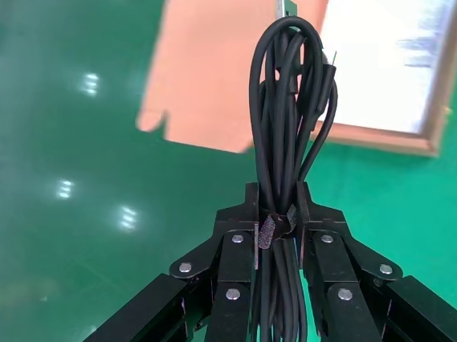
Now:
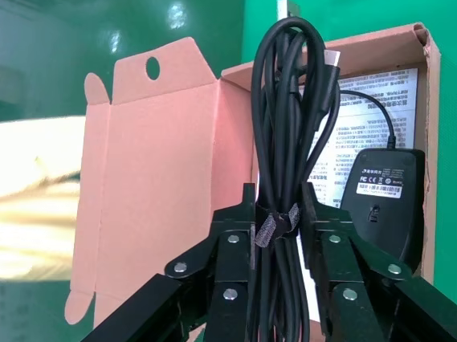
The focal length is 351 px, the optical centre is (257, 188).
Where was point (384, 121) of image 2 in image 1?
out of view
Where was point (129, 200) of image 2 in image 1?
[201, 16]
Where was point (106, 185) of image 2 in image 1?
[176, 7]
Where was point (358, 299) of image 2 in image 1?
on the gripper
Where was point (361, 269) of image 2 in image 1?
on the gripper
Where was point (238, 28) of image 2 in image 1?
out of view
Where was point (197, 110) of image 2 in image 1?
out of view
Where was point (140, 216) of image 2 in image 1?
[211, 27]
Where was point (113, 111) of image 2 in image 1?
out of view
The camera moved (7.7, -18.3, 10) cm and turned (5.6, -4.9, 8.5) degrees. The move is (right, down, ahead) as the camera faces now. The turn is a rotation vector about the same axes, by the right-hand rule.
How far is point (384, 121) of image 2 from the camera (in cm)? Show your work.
Same point in image 1: out of view, so can't triangulate
Depth by eye: about 26.4 cm
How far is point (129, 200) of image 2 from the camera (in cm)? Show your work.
Same point in image 1: (201, 16)
Lens distortion: small
Corrected for the turn = (201, 16) rotated by (-5.6, 4.9, -8.5) degrees = (212, 66)
Disparity in y = 66 - 200 = -134 px
Pixels from centre = 66 - 188 = -122 px
Depth = (focal length * move down - pixels from centre * move ahead) / disparity = (351 * (-18.3) - (-122) * 10) / (-134) = (-6423.3 - (-1220)) / (-134) = -5203.3 / (-134) = 38.8 cm
